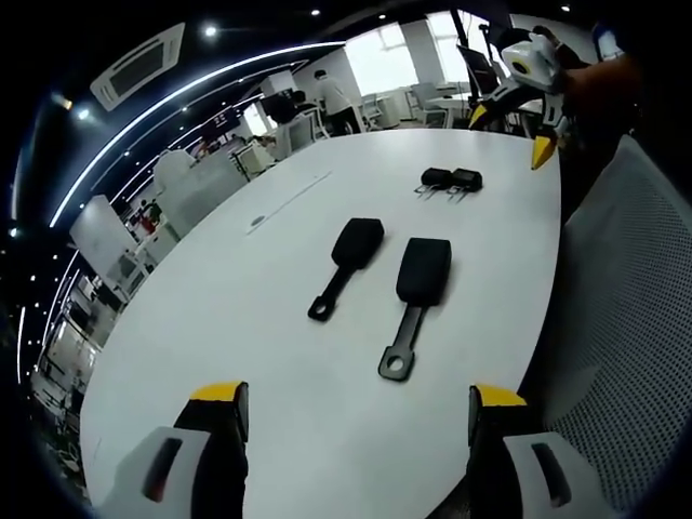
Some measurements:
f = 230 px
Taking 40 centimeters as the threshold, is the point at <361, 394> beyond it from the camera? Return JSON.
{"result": false}

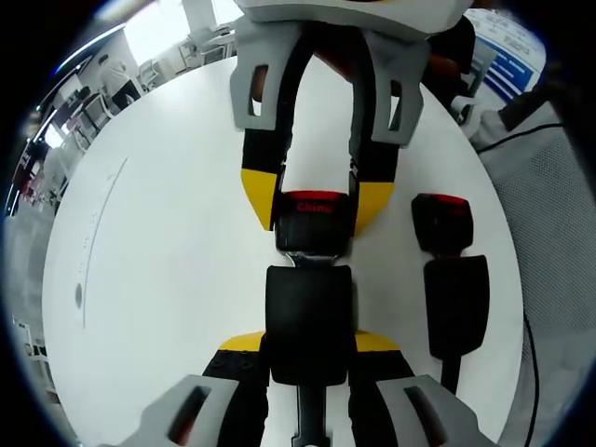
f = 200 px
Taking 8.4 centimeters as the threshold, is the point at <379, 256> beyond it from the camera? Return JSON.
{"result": true}

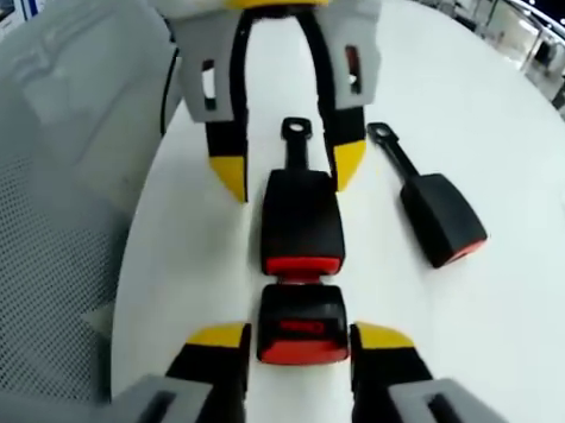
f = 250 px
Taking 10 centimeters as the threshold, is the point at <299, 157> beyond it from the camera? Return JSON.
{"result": true}

